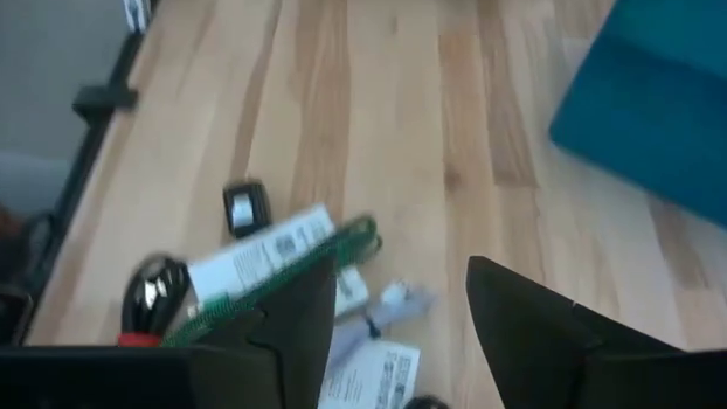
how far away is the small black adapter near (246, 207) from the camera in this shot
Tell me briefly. The range from the camera to the small black adapter near (246, 207) is 0.29m.
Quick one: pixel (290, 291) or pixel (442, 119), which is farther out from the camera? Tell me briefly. As for pixel (442, 119) and pixel (290, 291), the farther away is pixel (442, 119).
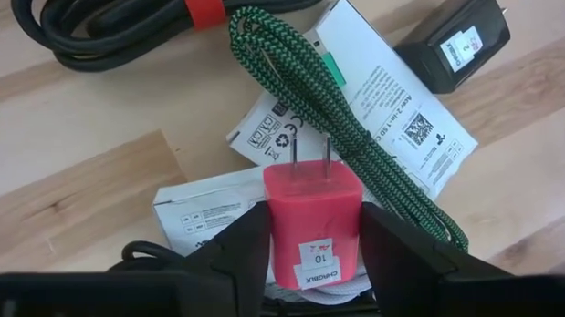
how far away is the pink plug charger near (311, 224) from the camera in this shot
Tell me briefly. The range from the camera to the pink plug charger near (311, 224) is 0.10m.
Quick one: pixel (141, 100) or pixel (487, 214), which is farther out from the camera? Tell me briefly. As for pixel (487, 214) and pixel (141, 100), the farther away is pixel (487, 214).
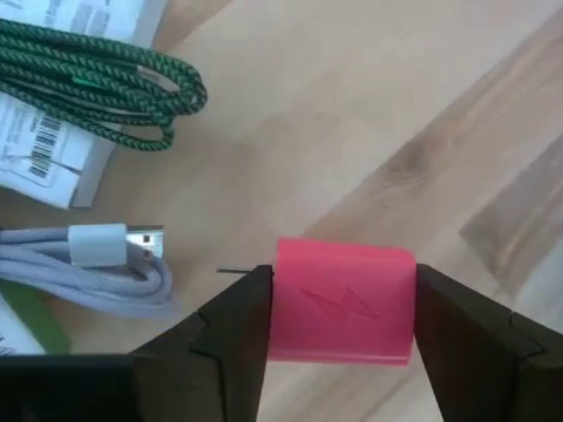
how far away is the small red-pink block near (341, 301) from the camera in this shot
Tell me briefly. The range from the camera to the small red-pink block near (341, 301) is 0.10m.
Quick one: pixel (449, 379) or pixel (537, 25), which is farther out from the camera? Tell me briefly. As for pixel (537, 25) and pixel (449, 379), the farther away is pixel (537, 25).
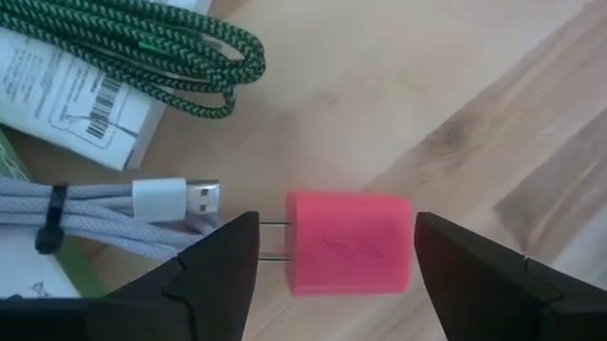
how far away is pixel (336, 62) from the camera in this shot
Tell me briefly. The range from the camera to pixel (336, 62) is 0.15m.
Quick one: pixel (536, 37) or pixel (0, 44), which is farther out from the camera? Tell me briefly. As for pixel (0, 44) and pixel (536, 37), the farther away is pixel (536, 37).
